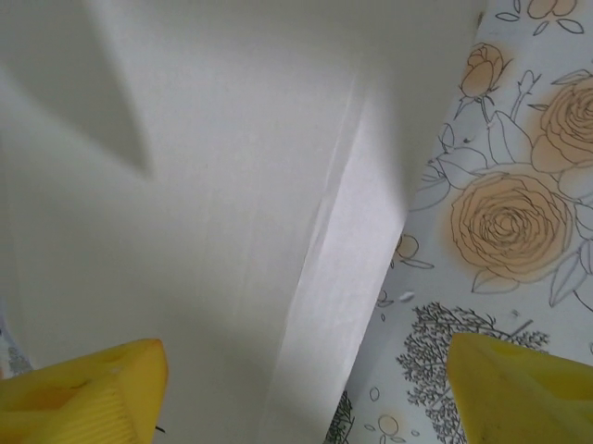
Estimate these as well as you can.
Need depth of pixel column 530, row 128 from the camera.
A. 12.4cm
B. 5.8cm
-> A. 12.4cm
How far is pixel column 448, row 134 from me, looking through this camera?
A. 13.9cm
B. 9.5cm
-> A. 13.9cm
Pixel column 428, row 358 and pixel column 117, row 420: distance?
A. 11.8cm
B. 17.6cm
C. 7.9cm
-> A. 11.8cm
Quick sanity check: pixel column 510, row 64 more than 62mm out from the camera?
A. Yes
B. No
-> A. Yes
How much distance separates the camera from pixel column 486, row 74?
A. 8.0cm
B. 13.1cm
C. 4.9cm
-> B. 13.1cm
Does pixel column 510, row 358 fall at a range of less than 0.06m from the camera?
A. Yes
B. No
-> B. No
